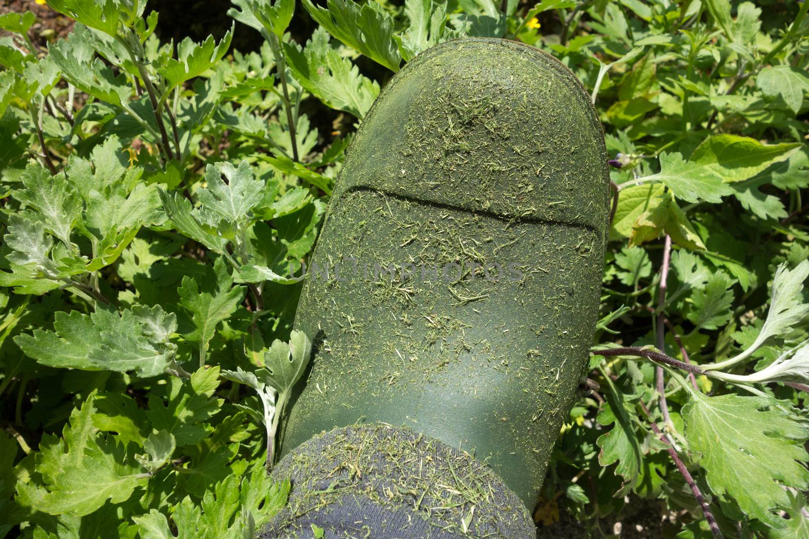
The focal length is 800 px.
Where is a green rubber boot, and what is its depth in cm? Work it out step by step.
Position in the image: (460, 258)
Opposite edges: (424, 433), (505, 42)
Apparent size = √((505 − 424)² + (433 − 42)²) = 399 px
Actual size ≈ 15.4 cm
Depth = focal length × actual size / apparent size = 800 × 15.4 / 399 = 30.9 cm
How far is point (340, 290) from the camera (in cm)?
31.7
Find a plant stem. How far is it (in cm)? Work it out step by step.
Position in the image: (661, 327)
Opposite edges: (666, 234), (666, 424)
Apparent size = 424 − 234 = 190 px
Actual size ≈ 9.2 cm
Depth = focal length × actual size / apparent size = 800 × 9.2 / 190 = 38.7 cm
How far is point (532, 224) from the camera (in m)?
0.306
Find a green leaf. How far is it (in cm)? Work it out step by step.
Position in the image: (106, 341)
Opposite edges: (17, 343), (174, 344)
Apparent size = √((174 − 17)² + (344 − 343)²) = 157 px
Actual size ≈ 5.5 cm
Depth = focal length × actual size / apparent size = 800 × 5.5 / 157 = 28.0 cm
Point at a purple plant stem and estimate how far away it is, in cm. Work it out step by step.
Position in the image: (649, 355)
Opposite edges: (593, 350), (704, 371)
Apparent size = √((704 − 593)² + (371 − 350)²) = 113 px
Actual size ≈ 4.6 cm
Depth = focal length × actual size / apparent size = 800 × 4.6 / 113 = 32.6 cm
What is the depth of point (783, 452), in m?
0.287
